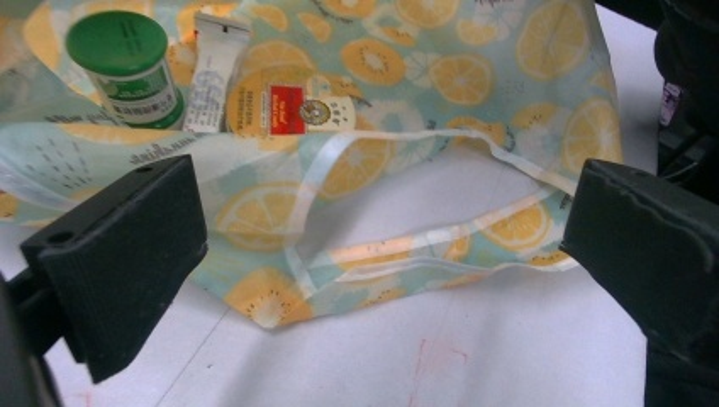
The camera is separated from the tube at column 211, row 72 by 21.3 cm.
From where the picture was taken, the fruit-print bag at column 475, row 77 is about 27.4 cm away.
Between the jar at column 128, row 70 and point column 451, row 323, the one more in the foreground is the jar at column 128, row 70.
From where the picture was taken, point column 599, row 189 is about 8.0 cm away.
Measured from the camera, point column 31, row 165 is 12.3 cm away.
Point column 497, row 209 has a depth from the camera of 22.5 cm.
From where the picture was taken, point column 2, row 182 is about 12.6 cm away.
